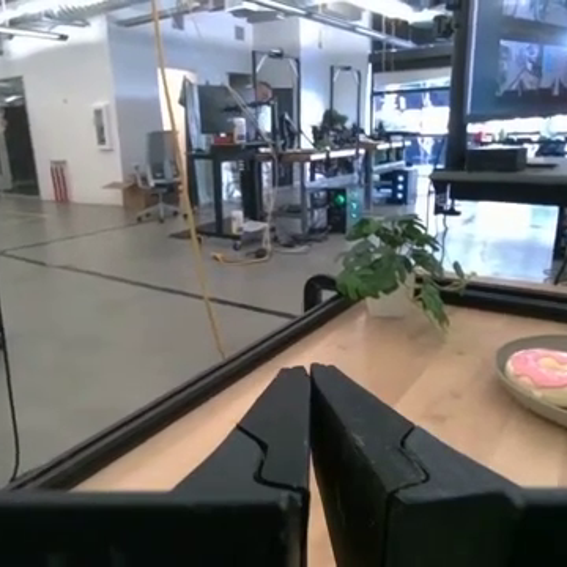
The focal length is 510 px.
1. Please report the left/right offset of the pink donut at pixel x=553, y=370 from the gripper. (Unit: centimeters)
26.0 centimeters to the right
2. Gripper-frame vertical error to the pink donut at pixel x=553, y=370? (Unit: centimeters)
17.3 centimeters down
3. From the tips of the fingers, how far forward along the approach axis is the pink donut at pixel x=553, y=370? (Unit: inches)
12.3 inches
